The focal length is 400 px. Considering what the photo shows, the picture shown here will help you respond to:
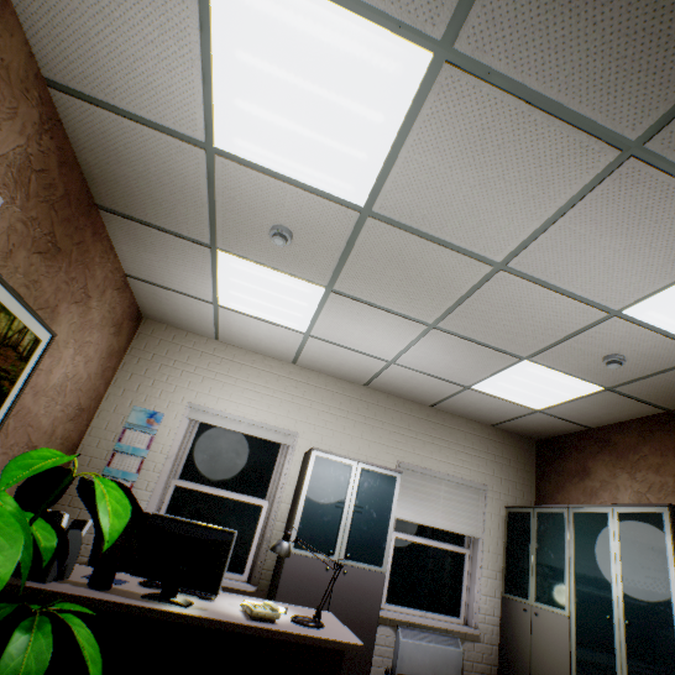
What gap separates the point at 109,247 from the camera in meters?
3.62

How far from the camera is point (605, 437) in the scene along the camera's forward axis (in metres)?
4.62

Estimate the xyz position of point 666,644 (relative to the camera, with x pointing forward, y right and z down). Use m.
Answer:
(2.81, 2.56, 2.38)

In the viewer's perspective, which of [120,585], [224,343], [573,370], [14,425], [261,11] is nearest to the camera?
[261,11]

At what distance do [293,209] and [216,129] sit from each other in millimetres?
637

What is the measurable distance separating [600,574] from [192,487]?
4280mm

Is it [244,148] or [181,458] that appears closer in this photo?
[244,148]

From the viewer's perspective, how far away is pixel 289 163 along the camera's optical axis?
241 cm

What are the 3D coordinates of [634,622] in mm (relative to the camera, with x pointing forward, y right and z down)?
(3086, 2511, 2405)

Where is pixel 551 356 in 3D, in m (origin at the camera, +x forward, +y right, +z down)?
(3.59, 2.00, 0.18)

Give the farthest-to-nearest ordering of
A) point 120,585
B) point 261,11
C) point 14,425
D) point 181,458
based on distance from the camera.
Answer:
point 181,458
point 14,425
point 120,585
point 261,11

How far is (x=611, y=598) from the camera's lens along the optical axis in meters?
3.34

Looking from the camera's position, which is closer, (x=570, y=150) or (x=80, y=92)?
(x=570, y=150)

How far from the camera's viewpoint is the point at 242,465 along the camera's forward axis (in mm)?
4764

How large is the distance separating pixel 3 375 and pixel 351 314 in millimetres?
2607

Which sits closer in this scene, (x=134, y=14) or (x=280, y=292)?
(x=134, y=14)

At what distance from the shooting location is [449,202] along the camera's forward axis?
93.2 inches

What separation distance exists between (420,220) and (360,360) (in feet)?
7.69

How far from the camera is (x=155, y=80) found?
2.17 metres

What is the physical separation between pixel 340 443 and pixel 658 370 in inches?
134

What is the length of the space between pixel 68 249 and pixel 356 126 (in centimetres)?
230

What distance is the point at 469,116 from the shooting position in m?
1.91

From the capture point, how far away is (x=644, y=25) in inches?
57.7
